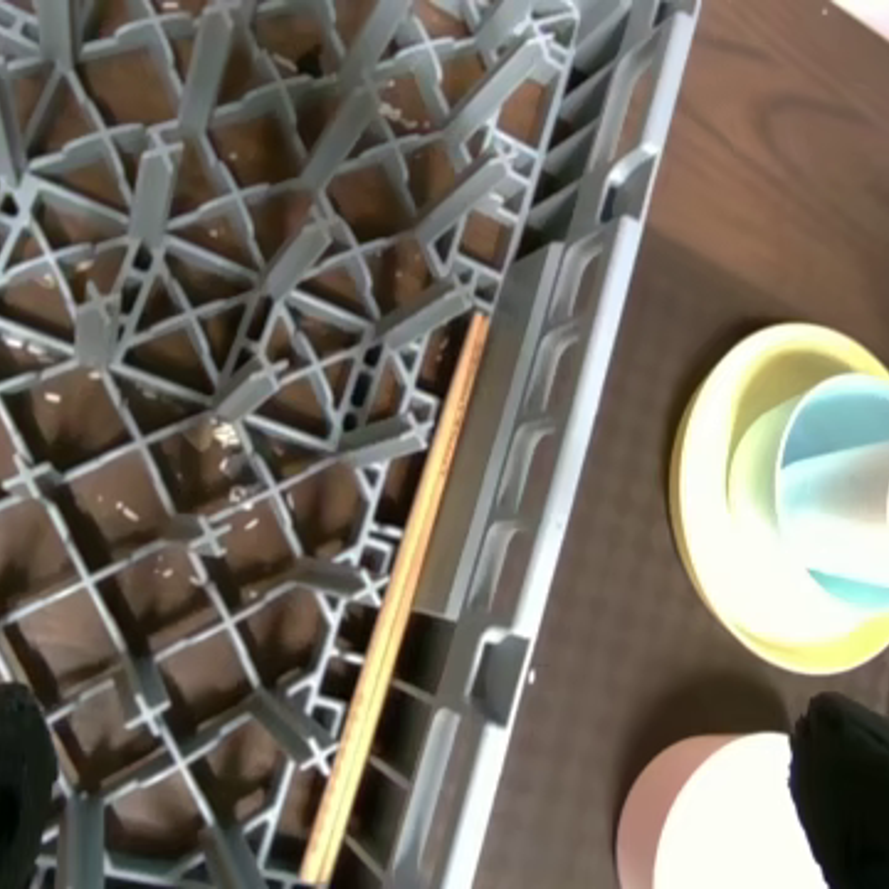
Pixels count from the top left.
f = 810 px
lateral correction for the light blue bowl at (855, 411): right
the plate at (791, 356) L/R: right
